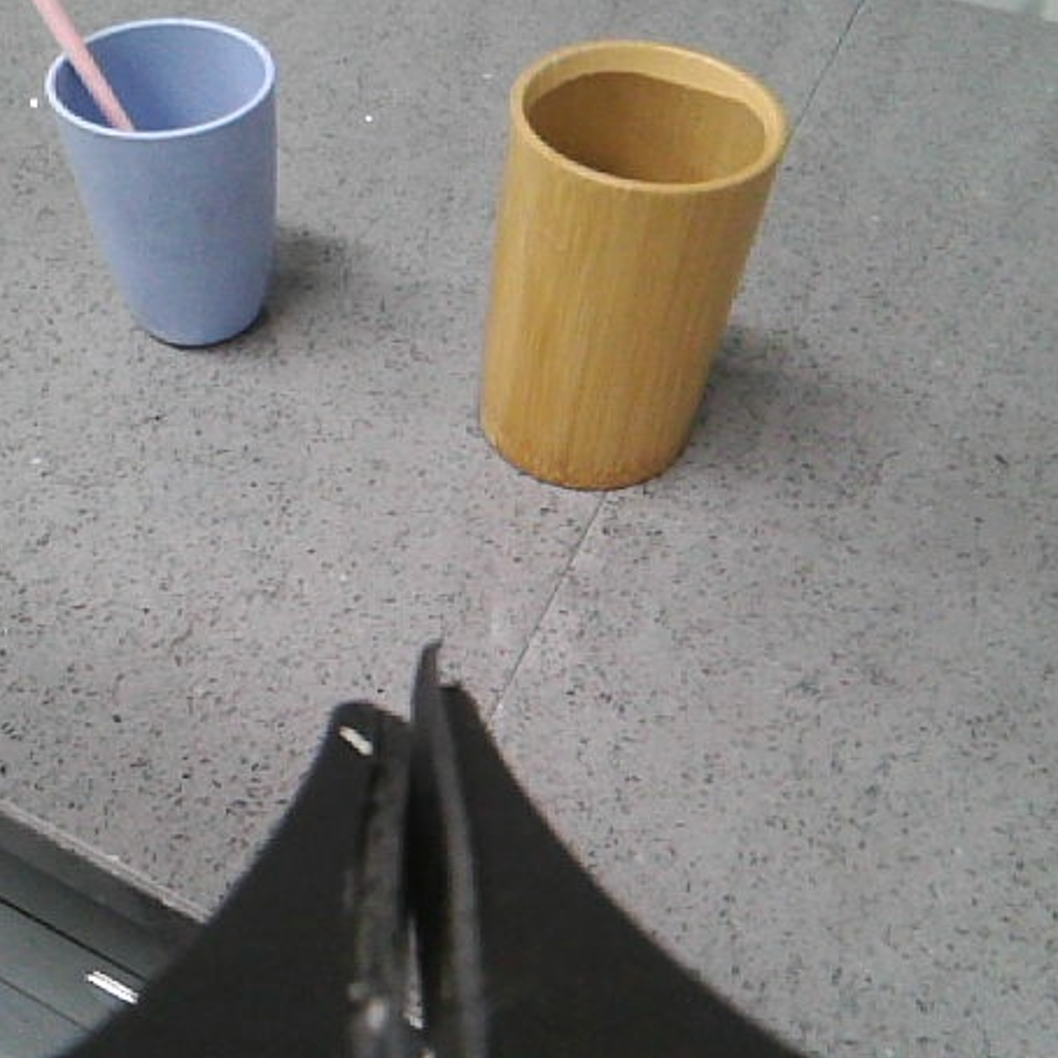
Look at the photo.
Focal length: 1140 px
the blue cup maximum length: 0.12 m
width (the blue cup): 0.07 m
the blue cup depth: 0.39 m
